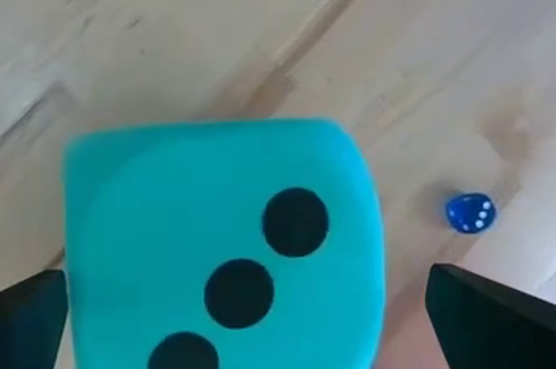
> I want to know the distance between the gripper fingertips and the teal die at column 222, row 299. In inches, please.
0.4 inches.
